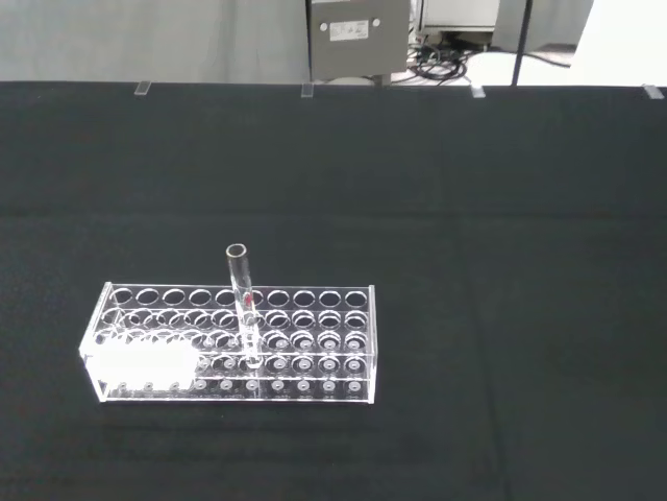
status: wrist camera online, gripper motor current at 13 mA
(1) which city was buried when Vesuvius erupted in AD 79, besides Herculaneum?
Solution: Pompeii was buried in that eruption too.
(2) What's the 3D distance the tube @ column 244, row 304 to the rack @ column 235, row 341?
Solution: 53 mm
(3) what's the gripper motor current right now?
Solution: The gripper motor current is 13 mA.
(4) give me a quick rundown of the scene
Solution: A clear plastic rack with rows of round holes sits on a black cloth, with one glass tube standing in it. A bright glare washes out the rack's lower left part. Behind the cloth there's a grey box with a label and some tangled black cables.
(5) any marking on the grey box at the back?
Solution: A white label with printed text
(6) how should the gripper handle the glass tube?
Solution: Grip it gently near the top and lift it straight up so it doesn't crack or catch on the rack.
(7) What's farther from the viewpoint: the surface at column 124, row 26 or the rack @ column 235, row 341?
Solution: the surface at column 124, row 26
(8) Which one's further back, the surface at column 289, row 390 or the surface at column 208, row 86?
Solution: the surface at column 208, row 86
